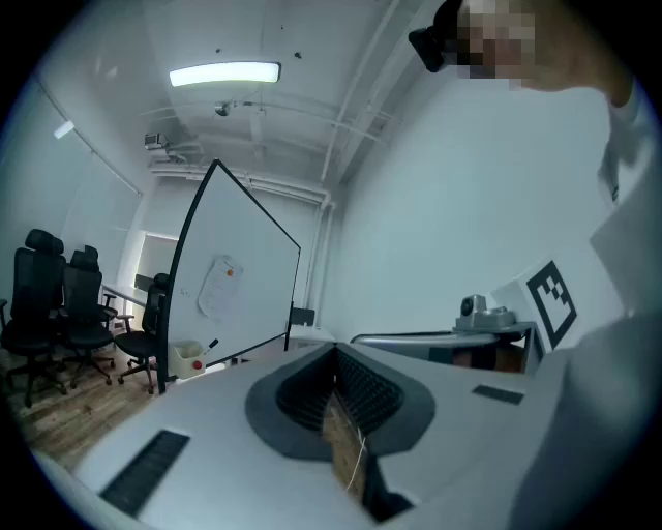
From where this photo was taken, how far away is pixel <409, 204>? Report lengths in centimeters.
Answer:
116.8
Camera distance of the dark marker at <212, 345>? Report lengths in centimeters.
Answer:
46.1
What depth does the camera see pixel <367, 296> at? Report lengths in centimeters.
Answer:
151.7
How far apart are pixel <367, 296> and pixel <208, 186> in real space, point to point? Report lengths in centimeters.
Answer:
147.3
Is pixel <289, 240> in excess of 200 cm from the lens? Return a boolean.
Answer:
False
